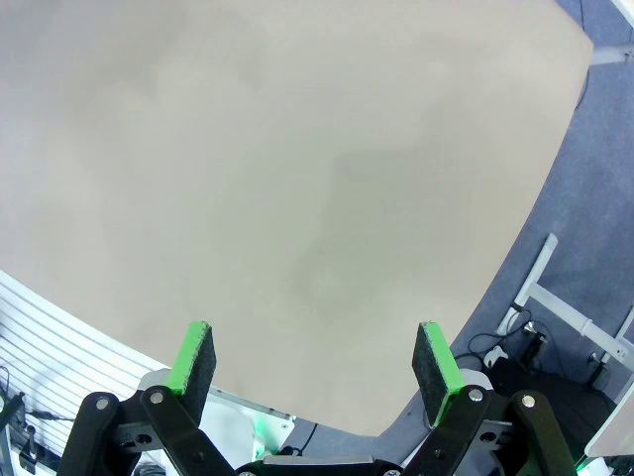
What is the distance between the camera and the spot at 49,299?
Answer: 33.8 cm or so.
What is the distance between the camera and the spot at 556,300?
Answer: 119.8 cm or so.
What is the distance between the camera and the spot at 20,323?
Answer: 47.5 cm or so.
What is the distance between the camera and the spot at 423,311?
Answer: 38.2 cm or so.
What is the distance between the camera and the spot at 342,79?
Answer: 31.1 cm or so.
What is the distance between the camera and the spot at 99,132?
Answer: 29.8 cm or so.
